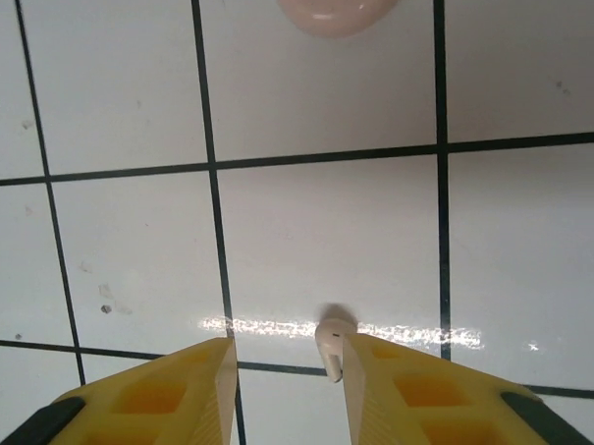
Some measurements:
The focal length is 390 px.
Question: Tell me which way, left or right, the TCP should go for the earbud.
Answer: right

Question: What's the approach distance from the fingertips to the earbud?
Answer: 6.1 centimeters

